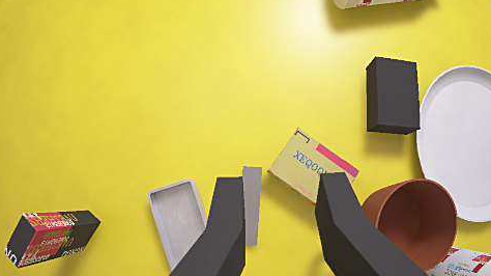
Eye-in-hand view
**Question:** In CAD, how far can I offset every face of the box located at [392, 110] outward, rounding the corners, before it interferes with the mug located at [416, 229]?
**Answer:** 53 mm

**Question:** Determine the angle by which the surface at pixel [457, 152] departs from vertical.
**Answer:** 90 deg

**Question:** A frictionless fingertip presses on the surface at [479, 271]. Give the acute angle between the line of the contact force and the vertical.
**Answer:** 90 deg

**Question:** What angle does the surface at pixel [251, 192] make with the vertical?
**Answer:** 90 deg

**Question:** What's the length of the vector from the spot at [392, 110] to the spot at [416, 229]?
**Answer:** 129 mm

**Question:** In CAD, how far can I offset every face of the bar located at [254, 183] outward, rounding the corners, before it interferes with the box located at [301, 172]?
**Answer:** 5 mm

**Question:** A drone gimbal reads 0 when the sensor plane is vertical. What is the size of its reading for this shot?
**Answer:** 80 deg

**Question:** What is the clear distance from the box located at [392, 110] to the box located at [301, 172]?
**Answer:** 45 mm

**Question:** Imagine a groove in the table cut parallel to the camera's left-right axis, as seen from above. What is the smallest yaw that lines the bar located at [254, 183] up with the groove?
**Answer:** 86 deg

